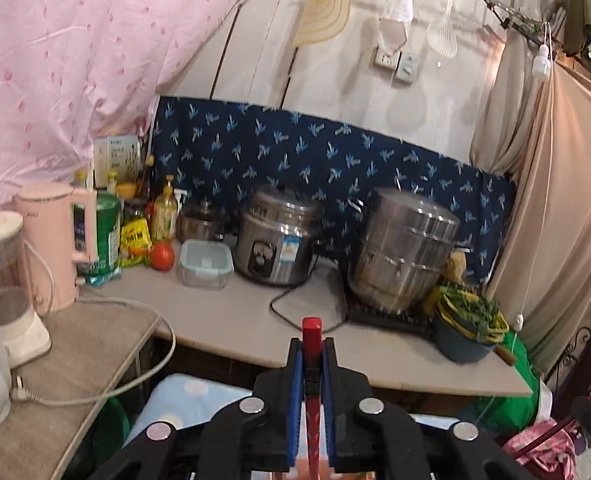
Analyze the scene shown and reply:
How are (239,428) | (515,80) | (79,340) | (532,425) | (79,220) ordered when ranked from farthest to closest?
(515,80), (532,425), (79,220), (79,340), (239,428)

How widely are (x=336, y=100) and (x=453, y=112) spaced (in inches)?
19.43

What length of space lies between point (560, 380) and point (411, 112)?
141.0 cm

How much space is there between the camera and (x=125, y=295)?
663mm

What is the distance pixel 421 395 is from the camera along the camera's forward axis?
2.576ft

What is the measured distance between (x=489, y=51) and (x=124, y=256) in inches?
64.34

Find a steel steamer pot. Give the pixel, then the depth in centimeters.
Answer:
(404, 255), 75.6 centimeters

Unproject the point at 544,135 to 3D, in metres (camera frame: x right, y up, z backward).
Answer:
(0.930, 0.429, -0.818)

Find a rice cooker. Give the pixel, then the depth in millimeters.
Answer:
(277, 242), 840 millimeters

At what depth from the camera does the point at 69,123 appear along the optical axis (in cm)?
58.7

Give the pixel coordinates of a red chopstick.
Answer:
[312, 341]

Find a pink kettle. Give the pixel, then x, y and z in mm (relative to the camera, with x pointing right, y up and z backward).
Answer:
(57, 242), at (-470, 7, -465)

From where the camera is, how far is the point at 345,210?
44.01 inches

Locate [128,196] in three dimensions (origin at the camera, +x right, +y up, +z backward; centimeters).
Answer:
(-55.7, 15.4, -90.1)

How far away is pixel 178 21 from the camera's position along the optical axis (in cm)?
78.2

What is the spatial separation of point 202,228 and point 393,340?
69.8cm

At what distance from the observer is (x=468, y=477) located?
0.128 feet

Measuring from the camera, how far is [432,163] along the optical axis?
3.366 ft

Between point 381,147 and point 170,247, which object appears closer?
point 170,247

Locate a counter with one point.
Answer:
(233, 312)

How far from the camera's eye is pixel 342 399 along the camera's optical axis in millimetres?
77

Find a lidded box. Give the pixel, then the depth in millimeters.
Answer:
(206, 262), 800 millimeters

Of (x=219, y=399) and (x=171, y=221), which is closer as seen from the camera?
(x=219, y=399)
